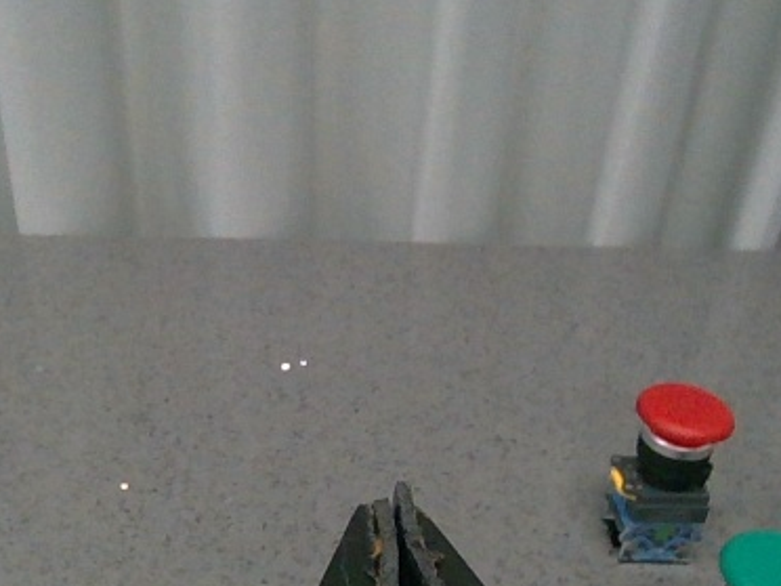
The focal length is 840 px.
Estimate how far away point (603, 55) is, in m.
0.600
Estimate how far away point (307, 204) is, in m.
0.667
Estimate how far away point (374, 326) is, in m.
0.551
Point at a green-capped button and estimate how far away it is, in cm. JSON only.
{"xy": [775, 572], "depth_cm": 26.6}
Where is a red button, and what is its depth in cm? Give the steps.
Pixel: (687, 416)
Opposite edges: (641, 415), (733, 415)
Apparent size = 733 - 641 = 92 px
Actual size ≈ 3.7 cm
Distance from the camera = focal length · actual size / apparent size = 840 · 3.7 / 92 = 33.8 cm
